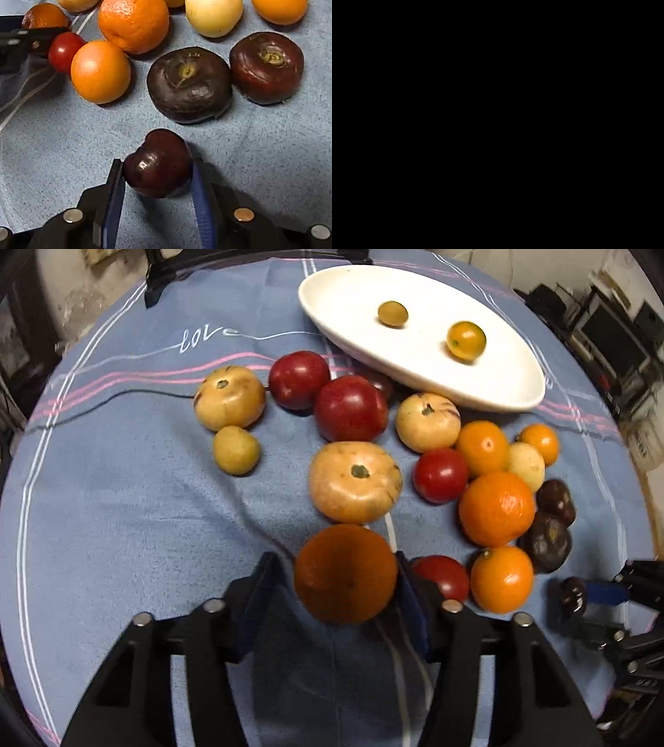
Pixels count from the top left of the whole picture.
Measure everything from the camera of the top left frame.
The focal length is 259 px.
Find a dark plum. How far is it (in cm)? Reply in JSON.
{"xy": [159, 163], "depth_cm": 10.8}
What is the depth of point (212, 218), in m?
0.077
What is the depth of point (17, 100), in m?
0.186
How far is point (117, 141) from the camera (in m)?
0.151
